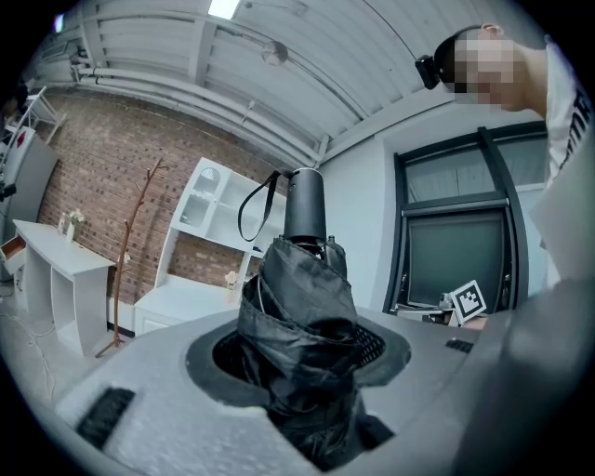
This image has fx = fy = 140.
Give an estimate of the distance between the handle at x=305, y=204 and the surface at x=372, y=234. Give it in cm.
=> 102.3 centimetres
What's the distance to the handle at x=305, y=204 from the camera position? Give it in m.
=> 0.105 metres
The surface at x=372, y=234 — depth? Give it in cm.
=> 97.2 centimetres
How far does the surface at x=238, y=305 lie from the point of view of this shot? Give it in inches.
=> 44.4 inches
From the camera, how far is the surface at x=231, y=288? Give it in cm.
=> 116.2 centimetres
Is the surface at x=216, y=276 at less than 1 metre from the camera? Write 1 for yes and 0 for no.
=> 0
